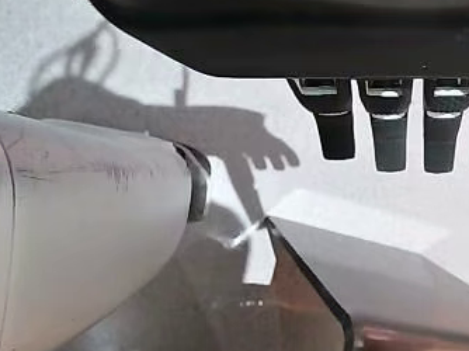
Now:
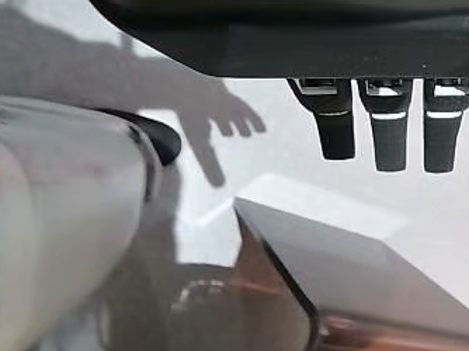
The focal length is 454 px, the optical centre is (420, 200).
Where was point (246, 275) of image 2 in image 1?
[283, 295]
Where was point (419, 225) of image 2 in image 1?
[460, 235]
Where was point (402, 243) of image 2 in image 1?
[443, 256]
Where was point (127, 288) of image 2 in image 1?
[165, 315]
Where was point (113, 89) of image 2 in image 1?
[143, 115]
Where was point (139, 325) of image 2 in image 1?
out of view
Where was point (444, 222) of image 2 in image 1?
out of view
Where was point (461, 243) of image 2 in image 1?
out of view
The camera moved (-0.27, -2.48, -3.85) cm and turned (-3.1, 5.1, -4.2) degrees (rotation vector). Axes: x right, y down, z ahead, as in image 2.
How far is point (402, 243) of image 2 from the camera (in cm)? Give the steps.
Same point in image 1: (443, 256)
Lens distortion: small
With the camera's turn undone = (443, 256) rotated by (3.1, -5.1, 4.2) degrees = (399, 231)
Disparity in y = 231 − 243 = -12 px
Pixels from centre = 231 − 200 = 31 px
Depth = (focal length × move down − pixels from centre × move ahead) / disparity = (454 × (-2.48) − 31 × (-3.85)) / (-12) = (-1125.92 − (-119.35)) / (-12) = -1006.57 / (-12) = 83.9 cm
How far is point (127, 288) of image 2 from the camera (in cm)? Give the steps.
Same point in image 1: (165, 315)
Lens distortion: small
With the camera's turn undone = (165, 315) rotated by (3.1, -5.1, 4.2) degrees = (105, 274)
Disparity in x = 105 − 127 = -22 px
Pixels from centre = 105 − 420 = -315 px
Depth = (focal length × move right − pixels from centre × move ahead) / disparity = (454 × (-0.27) − (-315) × (-3.85)) / (-22) = (-122.58 − 1212.75) / (-22) = -1335.33 / (-22) = 60.7 cm
